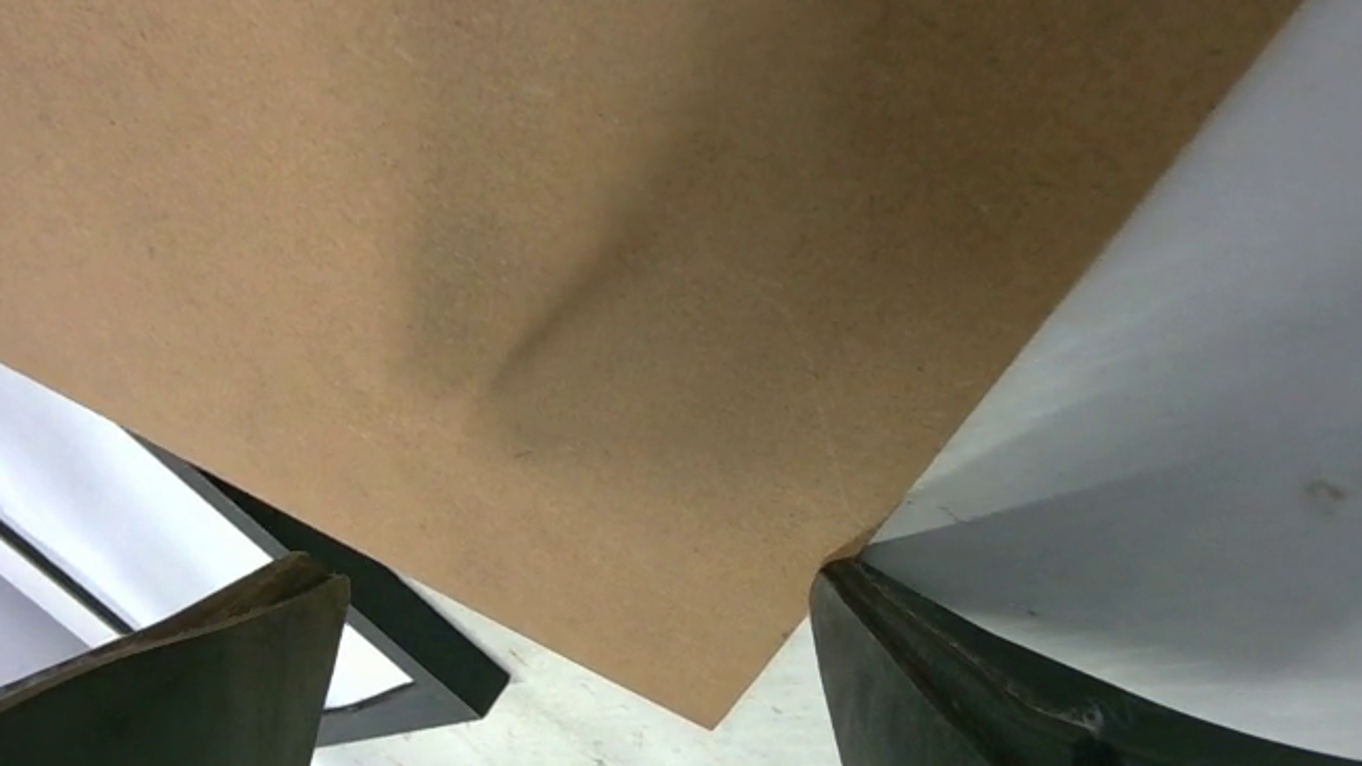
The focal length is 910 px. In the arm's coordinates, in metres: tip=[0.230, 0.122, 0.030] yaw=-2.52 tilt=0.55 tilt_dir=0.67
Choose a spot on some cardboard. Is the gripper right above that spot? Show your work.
Cardboard: pixel (445, 209)
Going straight down, the gripper lands at: (620, 503)
Offset right in the picture ≈ -0.029 m
Offset up in the picture ≈ 0.050 m
Picture right, in the arm's axes = (cos(yaw), sin(yaw)) = (cos(-2.52), sin(-2.52)) = (-0.813, -0.582)
Picture up, in the arm's axes = (-sin(yaw), cos(yaw)) = (0.582, -0.813)
Move = offset right × picture right + offset up × picture up = -0.029 × (-0.813, -0.582) + 0.050 × (0.582, -0.813) = (0.053, -0.024) m
New position = tip + move = (0.230, 0.122) + (0.053, -0.024) = (0.283, 0.098) m
Distance to move = √(0.053² + (-0.024)²) = 0.058 m
Lined up (within 0.02 m)? 0.058 ≥ 0.02, so no
